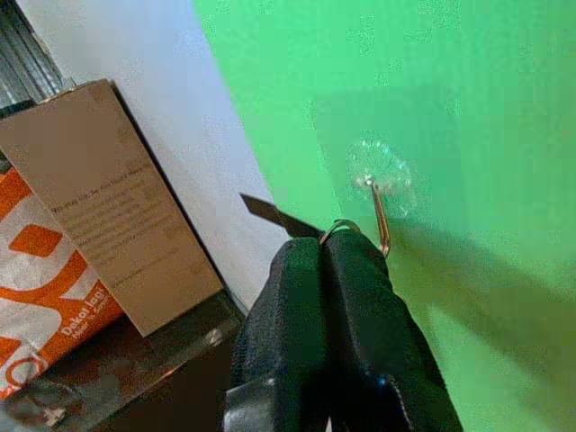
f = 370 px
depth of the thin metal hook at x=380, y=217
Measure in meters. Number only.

0.106

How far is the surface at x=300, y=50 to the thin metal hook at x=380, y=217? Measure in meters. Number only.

0.052

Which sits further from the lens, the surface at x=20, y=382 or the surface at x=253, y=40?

surface at x=20, y=382

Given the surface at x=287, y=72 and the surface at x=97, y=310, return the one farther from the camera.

surface at x=97, y=310

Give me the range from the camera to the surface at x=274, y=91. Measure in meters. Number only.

0.126

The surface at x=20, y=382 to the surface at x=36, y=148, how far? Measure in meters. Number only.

0.406

